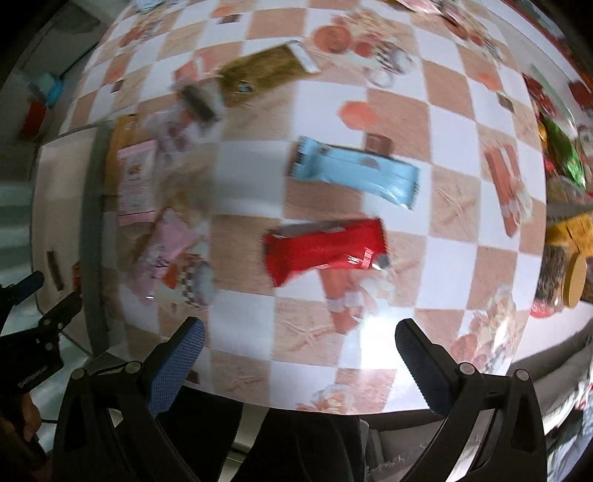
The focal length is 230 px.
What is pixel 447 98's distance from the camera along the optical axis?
0.523 ft

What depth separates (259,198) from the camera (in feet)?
0.614

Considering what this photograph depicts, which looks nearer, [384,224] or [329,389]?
[384,224]

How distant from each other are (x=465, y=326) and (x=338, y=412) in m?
0.167

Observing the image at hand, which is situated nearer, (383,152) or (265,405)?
(383,152)

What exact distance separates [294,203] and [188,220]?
10.0 cm

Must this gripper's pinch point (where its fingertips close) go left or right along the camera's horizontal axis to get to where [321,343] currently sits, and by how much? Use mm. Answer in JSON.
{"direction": "right", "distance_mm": 21}

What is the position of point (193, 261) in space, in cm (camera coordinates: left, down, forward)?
(9.8, 0.8, 19.9)

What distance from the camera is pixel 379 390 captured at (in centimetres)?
20.2

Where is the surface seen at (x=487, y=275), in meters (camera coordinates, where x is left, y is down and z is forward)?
(-0.198, 0.023, 0.178)

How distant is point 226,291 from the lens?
20.0cm

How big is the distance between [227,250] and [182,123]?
5.50 inches

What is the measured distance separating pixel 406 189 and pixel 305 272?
0.348ft

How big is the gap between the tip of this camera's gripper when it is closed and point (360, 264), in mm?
72

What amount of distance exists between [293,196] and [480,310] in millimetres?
226

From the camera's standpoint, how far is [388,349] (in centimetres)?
19.7

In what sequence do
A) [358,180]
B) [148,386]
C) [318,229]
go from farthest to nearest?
[318,229], [358,180], [148,386]

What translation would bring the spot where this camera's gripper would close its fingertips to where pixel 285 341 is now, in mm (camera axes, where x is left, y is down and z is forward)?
(13, 46, 73)

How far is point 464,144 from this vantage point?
16.5 centimetres

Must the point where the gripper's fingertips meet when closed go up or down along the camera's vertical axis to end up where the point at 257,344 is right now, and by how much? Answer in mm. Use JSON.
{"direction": "down", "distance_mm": 51}

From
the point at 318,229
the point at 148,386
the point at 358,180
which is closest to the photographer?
the point at 148,386

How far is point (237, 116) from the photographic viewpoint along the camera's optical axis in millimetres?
179

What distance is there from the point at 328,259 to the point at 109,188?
25.2cm

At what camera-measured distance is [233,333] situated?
0.205m

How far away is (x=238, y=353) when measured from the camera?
20.7cm

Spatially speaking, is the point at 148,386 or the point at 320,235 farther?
the point at 320,235

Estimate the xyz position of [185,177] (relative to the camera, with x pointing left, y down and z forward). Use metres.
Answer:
(0.107, -0.071, 0.189)
